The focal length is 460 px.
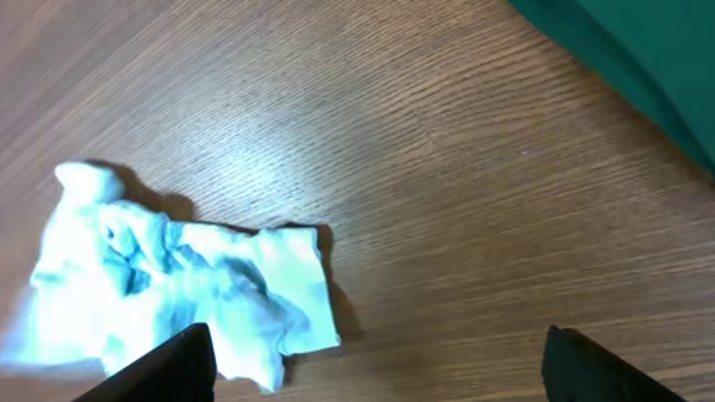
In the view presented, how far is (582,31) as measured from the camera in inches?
6.36

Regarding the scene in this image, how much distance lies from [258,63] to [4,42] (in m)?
0.25

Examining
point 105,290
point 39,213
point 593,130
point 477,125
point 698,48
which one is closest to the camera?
point 698,48

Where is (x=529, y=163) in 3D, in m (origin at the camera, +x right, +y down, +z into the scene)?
(0.077, -0.017, 0.199)

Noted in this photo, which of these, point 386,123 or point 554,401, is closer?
point 554,401

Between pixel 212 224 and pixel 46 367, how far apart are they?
250 mm

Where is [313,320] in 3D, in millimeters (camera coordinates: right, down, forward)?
(-25, 68, 265)

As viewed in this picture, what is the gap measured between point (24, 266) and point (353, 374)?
0.32m

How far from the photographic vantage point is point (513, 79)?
0.20 meters

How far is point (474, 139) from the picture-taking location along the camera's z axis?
0.21 m

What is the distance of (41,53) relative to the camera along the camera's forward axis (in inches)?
13.89

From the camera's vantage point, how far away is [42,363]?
1.381 ft

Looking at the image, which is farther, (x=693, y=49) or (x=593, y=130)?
(x=593, y=130)

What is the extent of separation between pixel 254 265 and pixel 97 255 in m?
0.16

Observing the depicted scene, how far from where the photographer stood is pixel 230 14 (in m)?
0.26

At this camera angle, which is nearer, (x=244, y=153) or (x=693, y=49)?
(x=693, y=49)

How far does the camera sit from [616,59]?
15.6 centimetres

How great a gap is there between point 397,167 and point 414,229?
0.03 m

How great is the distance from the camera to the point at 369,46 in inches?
8.90

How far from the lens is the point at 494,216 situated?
0.21 m

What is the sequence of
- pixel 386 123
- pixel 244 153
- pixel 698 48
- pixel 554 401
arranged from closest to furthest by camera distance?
pixel 554 401, pixel 698 48, pixel 386 123, pixel 244 153

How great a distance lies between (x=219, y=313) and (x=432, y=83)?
19.2cm

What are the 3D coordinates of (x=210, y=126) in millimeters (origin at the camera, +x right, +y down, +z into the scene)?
(-90, -46, 285)
